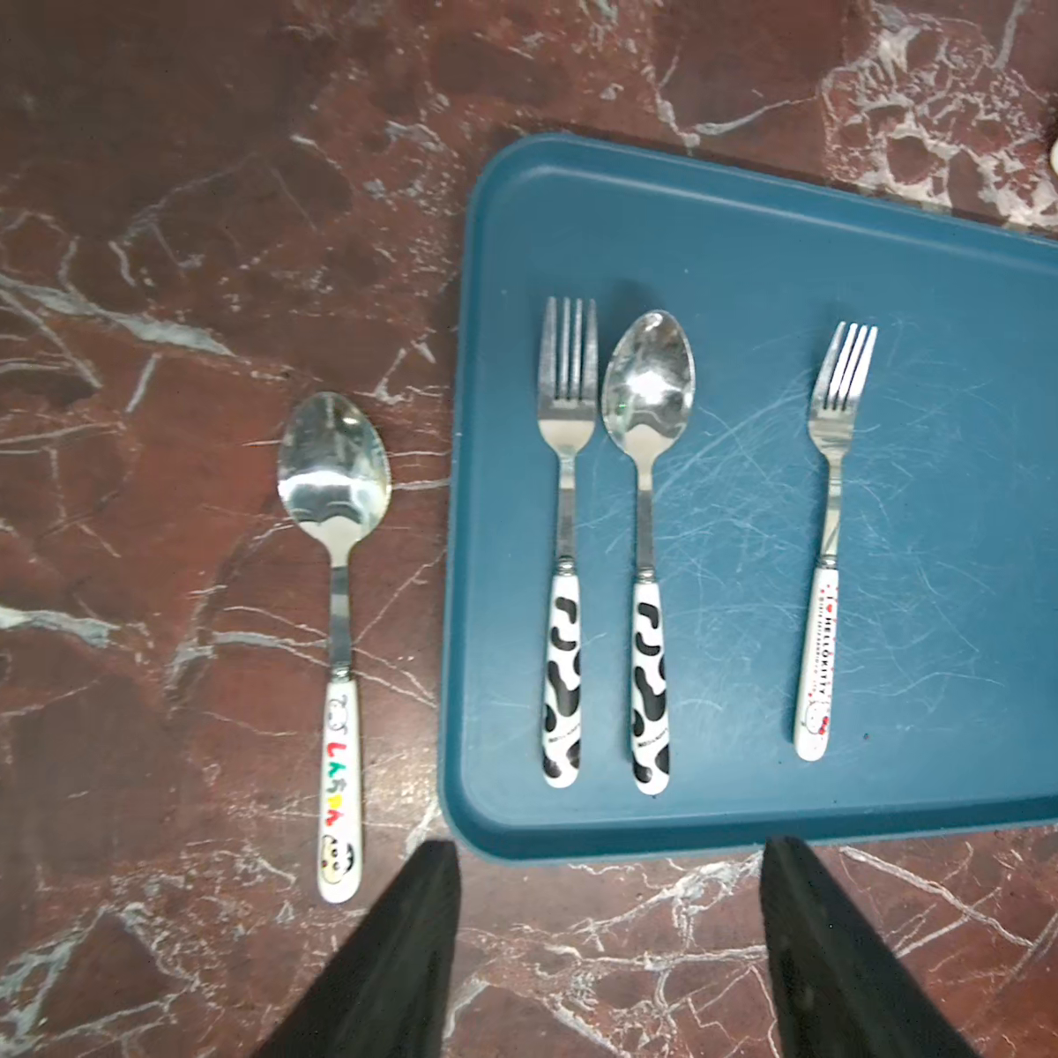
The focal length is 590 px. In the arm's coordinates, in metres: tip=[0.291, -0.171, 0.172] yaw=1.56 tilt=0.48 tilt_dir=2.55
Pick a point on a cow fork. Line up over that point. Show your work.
Cow fork: pixel (563, 551)
Going straight down, the gripper lands at: (504, 630)
Error right in the picture ≈ 0.024 m
Error up in the picture ≈ 0.030 m
Picture right, in the arm's axes = (cos(yaw), sin(yaw)) = (cos(1.56), sin(1.56)) = (0.011, 1.000)
Picture up, in the arm's axes = (-sin(yaw), cos(yaw)) = (-1.000, 0.011)
Move = error right × picture right + error up × picture up = 0.024 × (0.011, 1.000) + 0.030 × (-1.000, 0.011) = (-0.030, 0.024) m
New position = tip + move = (0.291, -0.171) + (-0.030, 0.024) = (0.261, -0.147) m
Length of the move = √((-0.030)² + 0.024²) = 0.038 m
Lined up before the move (within 0.02 m)? 0.038 ≥ 0.02, so no
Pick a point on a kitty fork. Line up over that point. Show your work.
Kitty fork: pixel (830, 540)
Going straight down, the gripper lands at: (504, 630)
Error right in the picture ≈ 0.143 m
Error up in the picture ≈ 0.033 m
Picture right, in the arm's axes = (cos(yaw), sin(yaw)) = (cos(1.56), sin(1.56)) = (0.011, 1.000)
Picture up, in the arm's axes = (-sin(yaw), cos(yaw)) = (-1.000, 0.011)
Move = error right × picture right + error up × picture up = 0.143 × (0.011, 1.000) + 0.033 × (-1.000, 0.011) = (-0.031, 0.143) m
New position = tip + move = (0.291, -0.171) + (-0.031, 0.143) = (0.260, -0.028) m
Length of the move = √((-0.031)² + 0.143²) = 0.146 m
Lined up before the move (within 0.02 m)? 0.146 ≥ 0.02, so no
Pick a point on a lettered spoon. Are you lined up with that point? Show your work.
Lettered spoon: pixel (339, 623)
Going straight down, the gripper lands at: (504, 630)
Error right in the picture ≈ -0.061 m
Error up in the picture ≈ 0.006 m
Picture right, in the arm's axes = (cos(yaw), sin(yaw)) = (cos(1.56), sin(1.56)) = (0.011, 1.000)
Picture up, in the arm's axes = (-sin(yaw), cos(yaw)) = (-1.000, 0.011)
Move = error right × picture right + error up × picture up = -0.061 × (0.011, 1.000) + 0.006 × (-1.000, 0.011) = (-0.007, -0.061) m
New position = tip + move = (0.291, -0.171) + (-0.007, -0.061) = (0.284, -0.232) m
Length of the move = √((-0.007)² + (-0.061)²) = 0.061 m
Lined up (within 0.02 m)? 0.061 ≥ 0.02, so no
